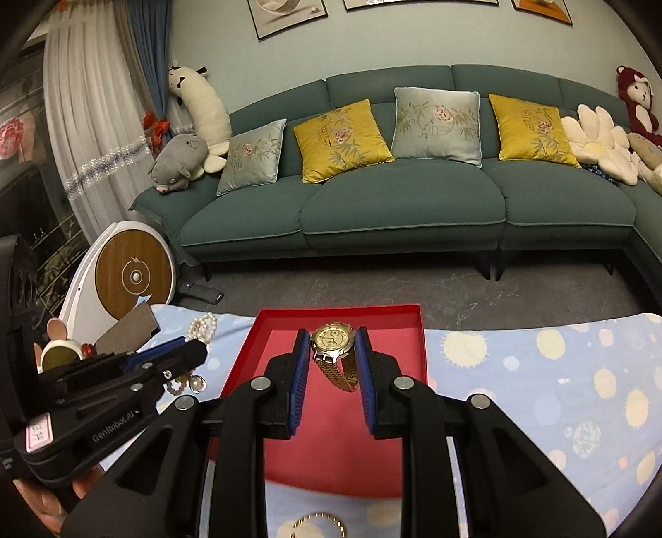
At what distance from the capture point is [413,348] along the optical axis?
31.8 centimetres

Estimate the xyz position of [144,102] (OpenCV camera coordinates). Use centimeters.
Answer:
(-128.0, -113.9, 110.4)

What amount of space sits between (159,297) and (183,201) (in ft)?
1.705

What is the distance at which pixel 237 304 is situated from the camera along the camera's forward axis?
3.735ft

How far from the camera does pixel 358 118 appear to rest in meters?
1.058

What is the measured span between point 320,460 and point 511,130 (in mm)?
1276

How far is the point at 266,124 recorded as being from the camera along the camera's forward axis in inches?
52.99

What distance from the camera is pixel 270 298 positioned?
111.7 cm

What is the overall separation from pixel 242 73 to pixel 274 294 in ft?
4.922

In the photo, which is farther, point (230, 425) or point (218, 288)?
point (218, 288)

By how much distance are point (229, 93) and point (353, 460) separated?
2012 mm

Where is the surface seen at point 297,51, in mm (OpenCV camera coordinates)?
(-207, -1333, 1137)

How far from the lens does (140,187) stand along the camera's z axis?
3.947 ft

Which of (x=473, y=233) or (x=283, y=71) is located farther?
(x=283, y=71)

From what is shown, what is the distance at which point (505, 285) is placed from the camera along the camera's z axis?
820mm

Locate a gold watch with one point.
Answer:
[333, 340]

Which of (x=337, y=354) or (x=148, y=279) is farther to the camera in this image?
(x=148, y=279)

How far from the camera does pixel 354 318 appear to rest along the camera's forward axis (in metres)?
0.352
